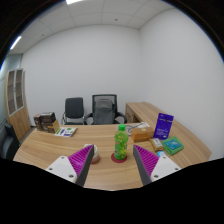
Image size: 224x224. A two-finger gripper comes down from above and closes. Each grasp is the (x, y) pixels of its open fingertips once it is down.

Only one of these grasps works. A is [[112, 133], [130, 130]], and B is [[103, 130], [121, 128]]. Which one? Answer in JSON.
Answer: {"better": "A", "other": "slips"}

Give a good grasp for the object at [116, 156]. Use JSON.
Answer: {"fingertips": [[115, 131], [128, 132]]}

